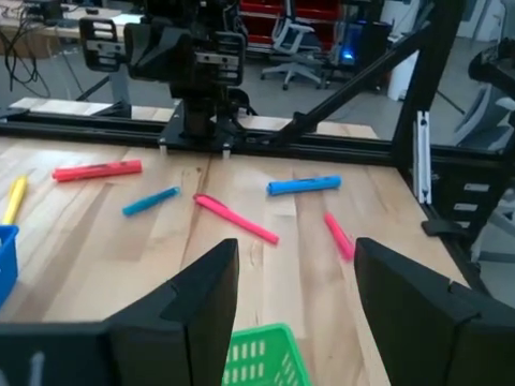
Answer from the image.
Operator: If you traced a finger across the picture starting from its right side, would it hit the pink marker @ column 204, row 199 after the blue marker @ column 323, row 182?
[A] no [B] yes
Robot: [B]
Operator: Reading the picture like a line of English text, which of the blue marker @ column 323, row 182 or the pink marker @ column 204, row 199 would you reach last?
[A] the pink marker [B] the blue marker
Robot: [B]
